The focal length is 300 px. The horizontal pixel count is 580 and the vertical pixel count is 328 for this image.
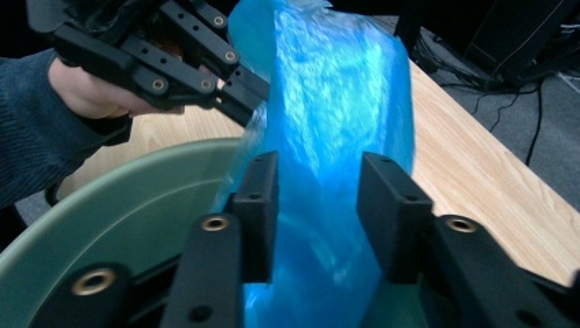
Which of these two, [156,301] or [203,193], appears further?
[203,193]

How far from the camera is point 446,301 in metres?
0.06

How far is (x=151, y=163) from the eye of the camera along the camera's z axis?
0.17 meters

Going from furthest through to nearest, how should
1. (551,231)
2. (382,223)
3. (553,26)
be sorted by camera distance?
(553,26), (551,231), (382,223)

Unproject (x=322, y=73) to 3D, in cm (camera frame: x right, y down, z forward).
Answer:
(1.5, -4.2, 13.7)

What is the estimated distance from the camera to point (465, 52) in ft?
4.68

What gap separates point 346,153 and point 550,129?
1647 millimetres

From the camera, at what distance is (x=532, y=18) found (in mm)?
1125

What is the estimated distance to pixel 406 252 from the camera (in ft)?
0.25

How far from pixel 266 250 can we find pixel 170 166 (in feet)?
0.40

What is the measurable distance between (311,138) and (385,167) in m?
0.04

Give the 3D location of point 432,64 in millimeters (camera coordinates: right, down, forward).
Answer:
(723, -498, 1490)

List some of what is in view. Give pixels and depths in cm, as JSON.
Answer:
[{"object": "bag", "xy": [334, 88], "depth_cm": 13.5}]

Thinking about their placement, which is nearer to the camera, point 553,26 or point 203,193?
point 203,193

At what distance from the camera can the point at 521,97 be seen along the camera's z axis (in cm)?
143.1

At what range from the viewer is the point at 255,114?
0.495ft

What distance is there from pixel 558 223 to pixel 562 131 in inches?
50.92

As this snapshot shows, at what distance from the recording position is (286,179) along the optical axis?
0.423 feet
